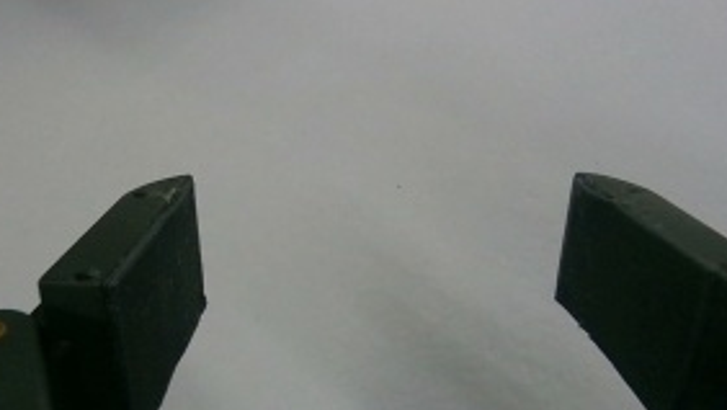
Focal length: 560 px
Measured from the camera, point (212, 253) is 17.5cm away.
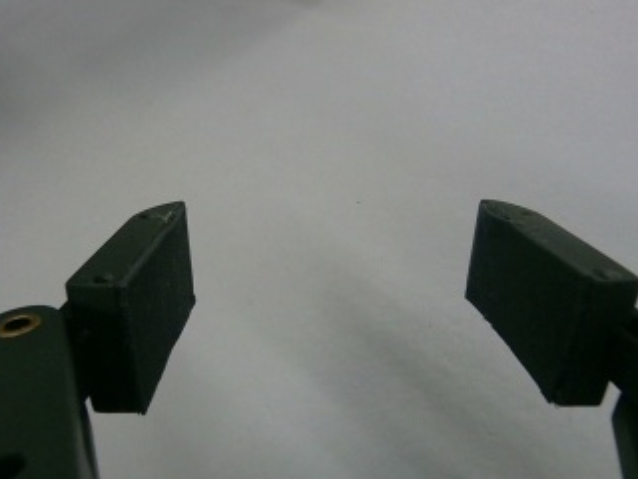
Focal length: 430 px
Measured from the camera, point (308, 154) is 19.9cm away.
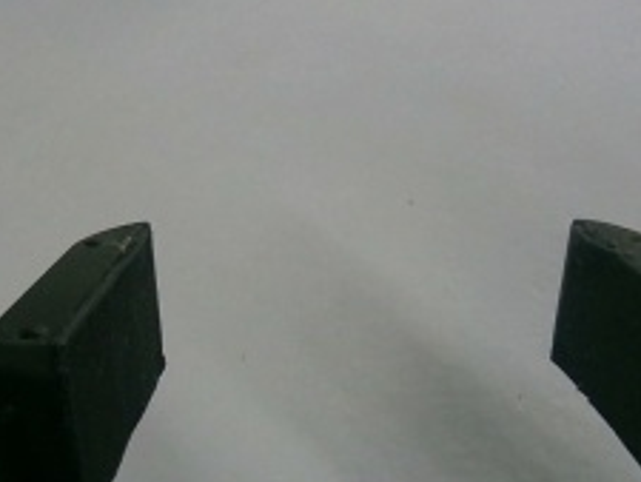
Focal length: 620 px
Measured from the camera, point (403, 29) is 20.4cm away.
